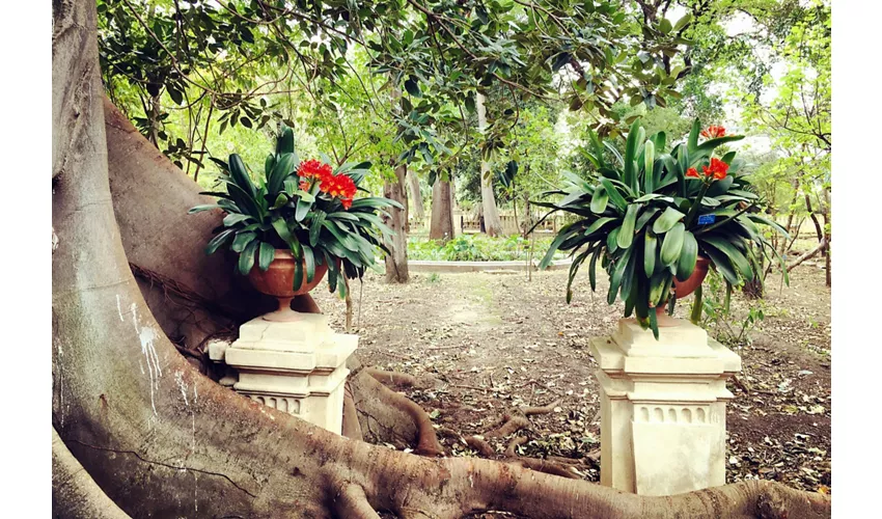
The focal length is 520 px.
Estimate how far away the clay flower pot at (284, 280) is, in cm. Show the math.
Edges: (248, 275), (324, 275)
Actual size ≈ 28.5 cm
Size in the image = 324 − 248 = 76 px
Depth = focal length × actual size / size in the image = 520 × 28.5 / 76 = 195.0 cm
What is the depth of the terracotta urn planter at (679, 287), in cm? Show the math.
Edges: (704, 257), (658, 326)
Actual size ≈ 28.6 cm
Size in the image = √((704 − 658)² + (326 − 257)²) = 83 px
Depth = focal length × actual size / size in the image = 520 × 28.6 / 83 = 179.2 cm
